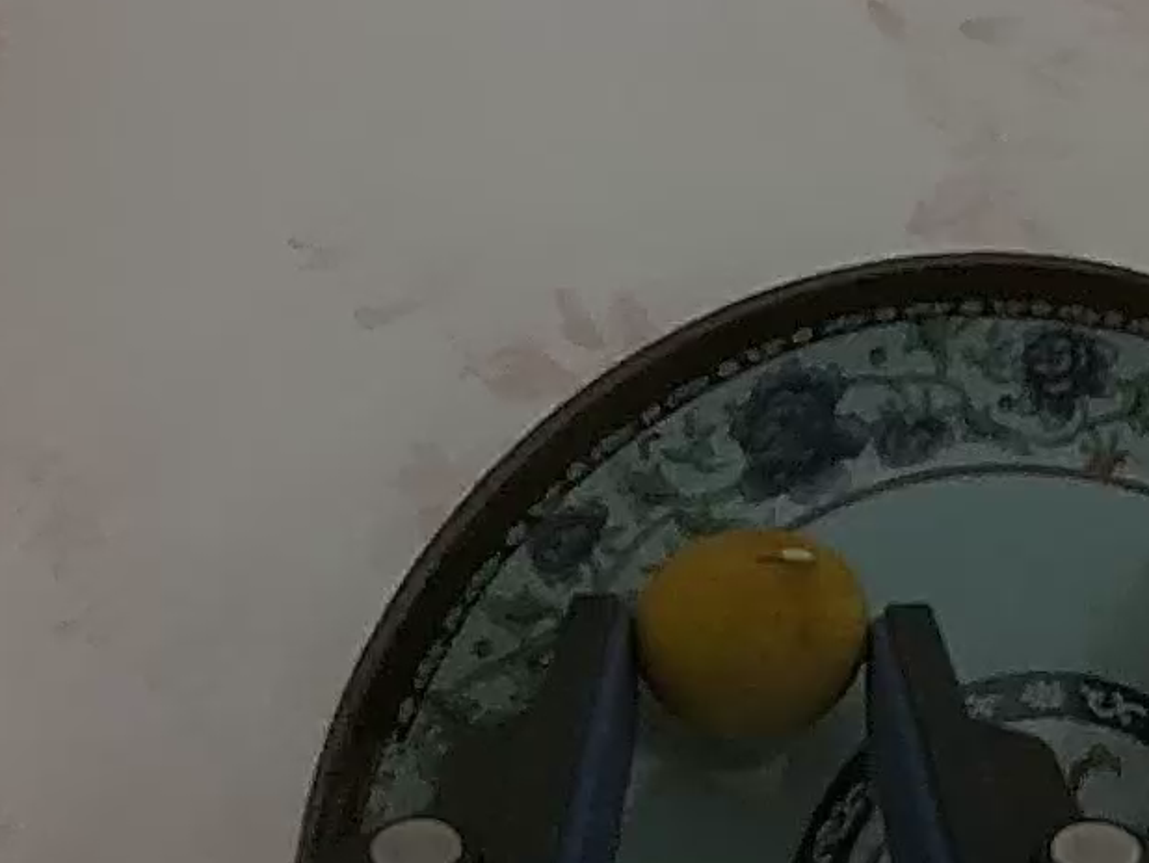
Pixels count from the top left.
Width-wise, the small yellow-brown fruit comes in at 24 mm.
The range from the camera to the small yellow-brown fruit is 113 mm.
